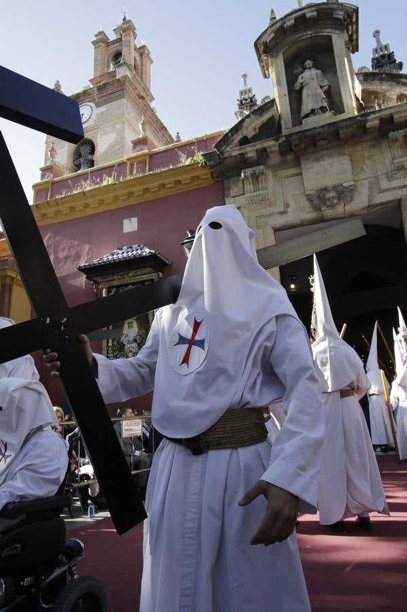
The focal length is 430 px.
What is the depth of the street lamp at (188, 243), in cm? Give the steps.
Opposite edges: (194, 230), (186, 257)
Real span ≈ 33.3 cm
Span in pixels = √((194 - 186)² + (257 - 230)²) = 28 px
Distance = focal length × real span / span in pixels = 430 × 33.3 / 28 = 511.4 cm
